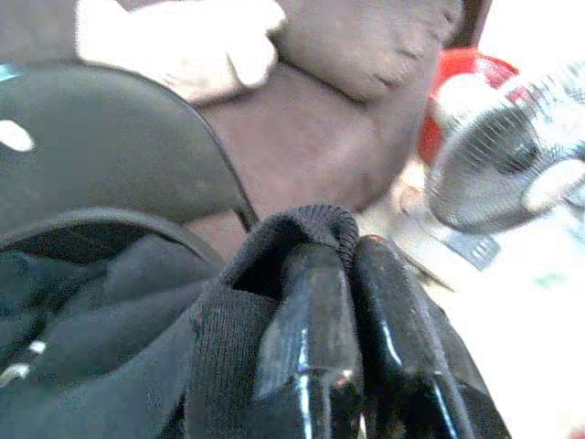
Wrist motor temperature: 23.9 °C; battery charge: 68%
The black knit fabric @ (219, 321) is how far from the camera (millimeters)? Number only.

77

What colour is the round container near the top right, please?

Red.

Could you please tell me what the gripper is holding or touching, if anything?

The gripper is holding a piece of dark, ribbed knit fabric.

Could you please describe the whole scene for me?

The view looks past a pair of shiny black gripper fingers at a piece of dark fabric, with a black chair on the left. Behind them is a brown sofa with something pale lying on it. On the right there are a fan and a red container above a bright, pale floor.

how far away is the spot at pixel (377, 254) from the black knit fabric @ (219, 321)
I need it in millimeters. Number only.

37

What is the Euclidean distance between the spot at pixel (156, 232) and the white fan @ (494, 173) (millimeters)? Number only.

558

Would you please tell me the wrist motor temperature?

The wrist motor temperature is 23.9 °C.

